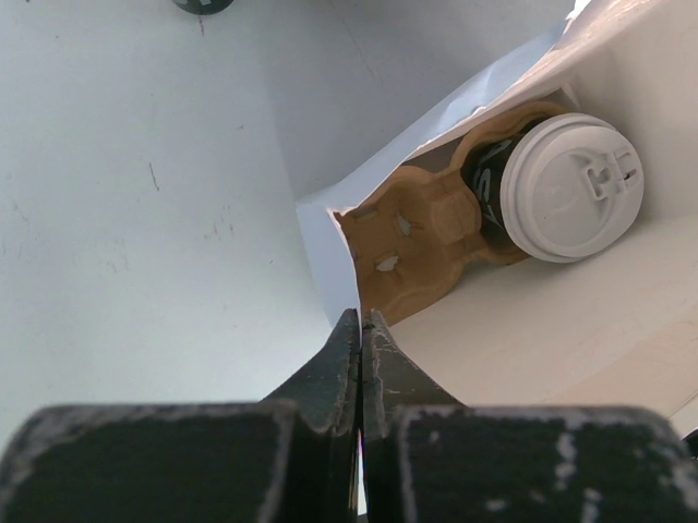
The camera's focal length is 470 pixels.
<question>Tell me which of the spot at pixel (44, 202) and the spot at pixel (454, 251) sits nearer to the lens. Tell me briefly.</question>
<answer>The spot at pixel (454, 251), I think.</answer>
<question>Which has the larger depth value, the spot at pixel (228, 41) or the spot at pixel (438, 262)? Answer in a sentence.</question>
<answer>It would be the spot at pixel (228, 41).</answer>
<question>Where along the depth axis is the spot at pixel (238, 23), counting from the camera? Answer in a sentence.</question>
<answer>I'd estimate 41.0 centimetres.</answer>
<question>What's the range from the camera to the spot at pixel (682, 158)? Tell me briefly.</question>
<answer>Roughly 27.4 centimetres.</answer>
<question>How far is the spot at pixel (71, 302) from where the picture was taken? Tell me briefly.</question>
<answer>39.4 centimetres from the camera.</answer>
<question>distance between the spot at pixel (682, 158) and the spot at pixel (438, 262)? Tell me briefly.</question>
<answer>Straight line: 16.5 centimetres.</answer>
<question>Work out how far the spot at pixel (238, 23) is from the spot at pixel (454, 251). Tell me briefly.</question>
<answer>Around 27.4 centimetres, point to point.</answer>
